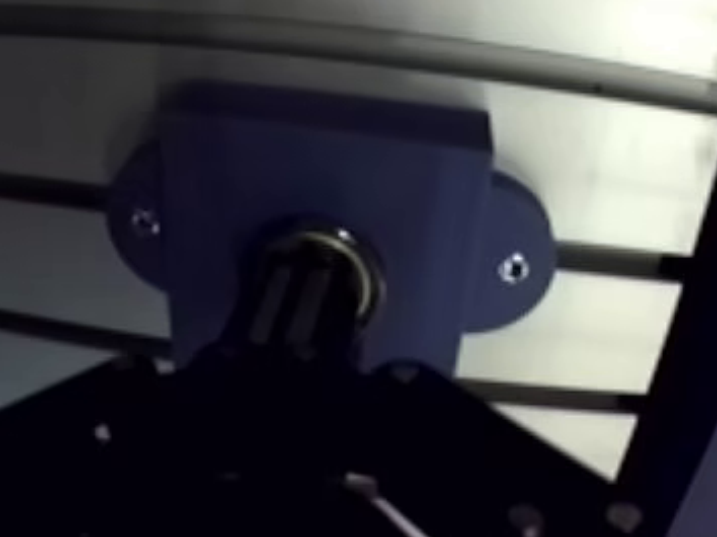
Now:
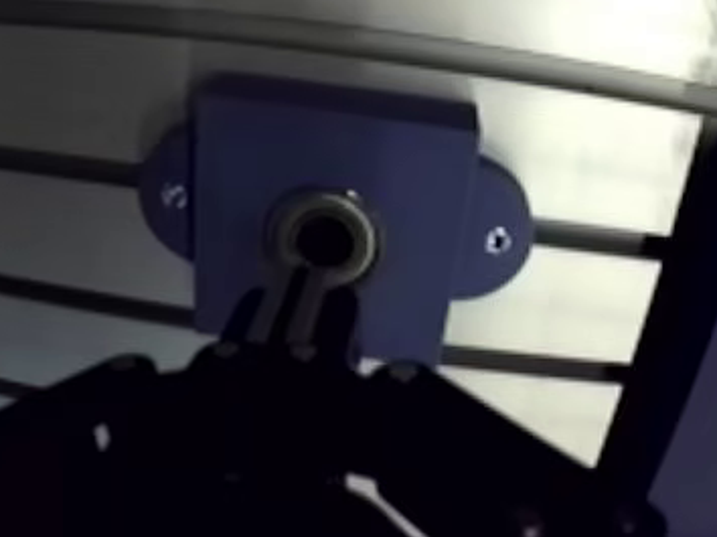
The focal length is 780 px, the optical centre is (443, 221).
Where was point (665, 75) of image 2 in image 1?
[689, 75]
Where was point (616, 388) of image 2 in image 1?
[631, 418]
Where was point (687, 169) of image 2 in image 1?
[712, 180]
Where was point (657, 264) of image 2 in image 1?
[677, 287]
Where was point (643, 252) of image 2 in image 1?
[661, 274]
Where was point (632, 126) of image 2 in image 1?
[652, 133]
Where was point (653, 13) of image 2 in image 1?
[674, 3]
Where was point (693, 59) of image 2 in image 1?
out of view
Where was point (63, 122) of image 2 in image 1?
[18, 139]
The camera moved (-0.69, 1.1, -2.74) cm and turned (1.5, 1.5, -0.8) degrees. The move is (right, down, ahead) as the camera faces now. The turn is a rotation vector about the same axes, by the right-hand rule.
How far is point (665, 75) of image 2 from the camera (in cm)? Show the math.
Match in image 1: (689, 75)
Lens distortion: too large to triangulate
Depth by eye ≈ 21.6 cm
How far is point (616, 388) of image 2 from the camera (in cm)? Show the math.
Match in image 1: (631, 418)
Lens distortion: too large to triangulate
Depth by eye ≈ 26.4 cm
